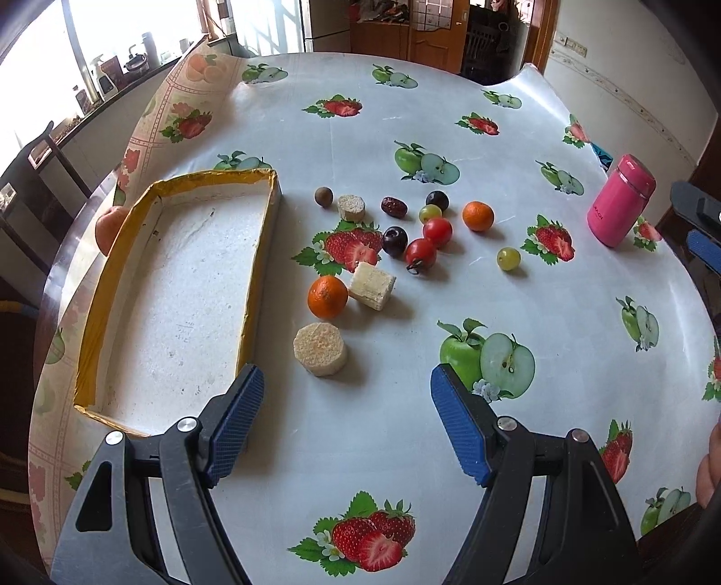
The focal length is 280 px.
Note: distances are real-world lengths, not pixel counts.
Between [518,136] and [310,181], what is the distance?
1.311 ft

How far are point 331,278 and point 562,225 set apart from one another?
1.046 feet

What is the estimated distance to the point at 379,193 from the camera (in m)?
0.318

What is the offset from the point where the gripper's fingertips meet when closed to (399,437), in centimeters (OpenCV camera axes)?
(4.0, 7.2, 5.7)

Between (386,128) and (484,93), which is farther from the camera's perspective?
(484,93)

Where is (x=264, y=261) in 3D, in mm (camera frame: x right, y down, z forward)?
(-78, -32, 255)

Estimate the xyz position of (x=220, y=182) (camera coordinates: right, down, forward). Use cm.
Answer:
(-15.9, -14.2, 30.3)

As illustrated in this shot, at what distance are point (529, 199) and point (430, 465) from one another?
0.352 m

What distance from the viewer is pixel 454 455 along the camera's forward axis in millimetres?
174

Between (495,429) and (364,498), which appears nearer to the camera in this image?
(495,429)

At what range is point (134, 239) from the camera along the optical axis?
266 mm

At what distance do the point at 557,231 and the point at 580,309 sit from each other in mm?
115

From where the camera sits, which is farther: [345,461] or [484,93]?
[484,93]

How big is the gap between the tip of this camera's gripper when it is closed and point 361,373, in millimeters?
92

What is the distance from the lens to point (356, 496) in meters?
0.165

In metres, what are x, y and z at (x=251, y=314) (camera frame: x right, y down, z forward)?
(-0.078, 0.016, 0.218)

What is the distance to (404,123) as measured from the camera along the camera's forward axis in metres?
0.369

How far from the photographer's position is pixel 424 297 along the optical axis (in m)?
0.249

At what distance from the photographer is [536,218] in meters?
0.291

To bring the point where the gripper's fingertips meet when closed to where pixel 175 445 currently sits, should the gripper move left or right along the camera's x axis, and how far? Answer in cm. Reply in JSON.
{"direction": "left", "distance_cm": 5.0}

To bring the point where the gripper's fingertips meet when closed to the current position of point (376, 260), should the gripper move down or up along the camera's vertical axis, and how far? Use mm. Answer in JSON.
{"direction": "up", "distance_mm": 69}

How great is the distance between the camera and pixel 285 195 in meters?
0.320

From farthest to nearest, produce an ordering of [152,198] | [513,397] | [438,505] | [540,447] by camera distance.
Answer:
[152,198] → [513,397] → [438,505] → [540,447]

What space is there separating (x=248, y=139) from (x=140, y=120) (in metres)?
0.201

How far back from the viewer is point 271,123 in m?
0.355

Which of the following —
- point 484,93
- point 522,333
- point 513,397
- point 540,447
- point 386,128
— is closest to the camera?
point 540,447

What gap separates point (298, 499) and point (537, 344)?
24.4 cm
